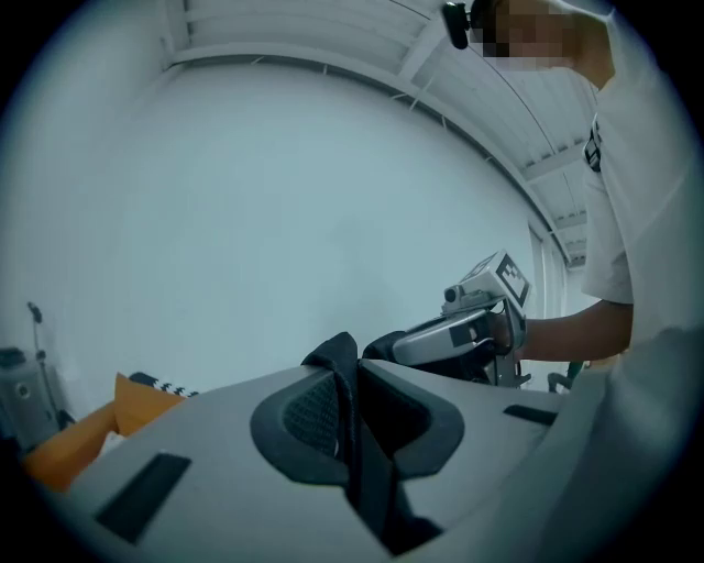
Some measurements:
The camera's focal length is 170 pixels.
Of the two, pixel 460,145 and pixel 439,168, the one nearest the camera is pixel 439,168.
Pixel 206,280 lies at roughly 22.1 in from the camera.
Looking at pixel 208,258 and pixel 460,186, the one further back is pixel 460,186.
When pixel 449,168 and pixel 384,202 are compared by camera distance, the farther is pixel 449,168.
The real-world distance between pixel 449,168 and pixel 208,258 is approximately 69.2 in.
